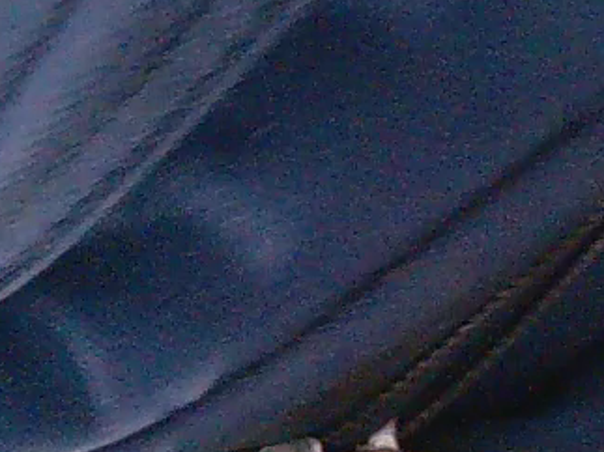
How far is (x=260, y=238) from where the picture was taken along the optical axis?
80mm

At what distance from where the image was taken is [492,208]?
2.92 inches

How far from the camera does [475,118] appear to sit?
0.237 ft

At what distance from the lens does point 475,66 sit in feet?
0.23

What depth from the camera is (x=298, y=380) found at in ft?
0.27

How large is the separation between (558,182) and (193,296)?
0.04 meters

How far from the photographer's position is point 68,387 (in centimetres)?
9.0

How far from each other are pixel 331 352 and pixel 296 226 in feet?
0.05

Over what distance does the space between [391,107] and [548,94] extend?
0.62 inches

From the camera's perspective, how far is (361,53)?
74 mm

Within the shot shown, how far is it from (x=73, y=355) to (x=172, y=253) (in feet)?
0.06

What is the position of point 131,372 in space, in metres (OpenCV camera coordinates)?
(-0.019, 0.017, 0.087)

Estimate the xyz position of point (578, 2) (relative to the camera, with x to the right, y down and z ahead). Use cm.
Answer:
(2.7, -2.2, 6.9)

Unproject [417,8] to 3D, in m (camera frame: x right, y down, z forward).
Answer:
(0.012, -0.022, 0.072)

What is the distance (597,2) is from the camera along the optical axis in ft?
0.23

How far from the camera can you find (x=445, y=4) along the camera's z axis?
7.1 centimetres

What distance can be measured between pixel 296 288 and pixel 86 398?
0.03 metres
